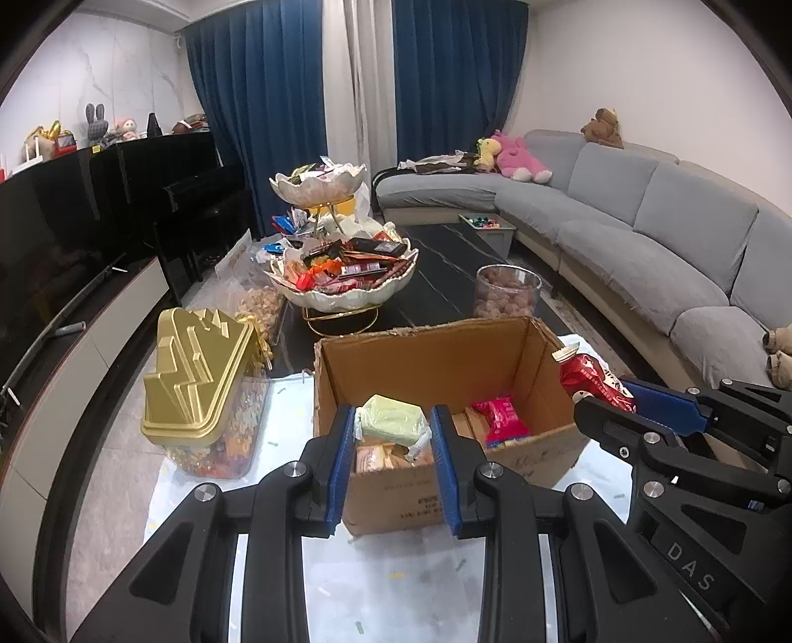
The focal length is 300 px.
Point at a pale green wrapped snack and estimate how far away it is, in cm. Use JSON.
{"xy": [392, 419], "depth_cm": 11.6}
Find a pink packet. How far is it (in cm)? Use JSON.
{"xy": [500, 421], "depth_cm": 33.1}
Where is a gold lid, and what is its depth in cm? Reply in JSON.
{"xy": [198, 376], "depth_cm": 29.4}
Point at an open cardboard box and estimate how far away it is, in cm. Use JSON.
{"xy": [446, 356], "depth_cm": 32.5}
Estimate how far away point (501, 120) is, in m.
2.155
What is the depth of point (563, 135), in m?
1.780
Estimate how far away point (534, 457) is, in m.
0.206
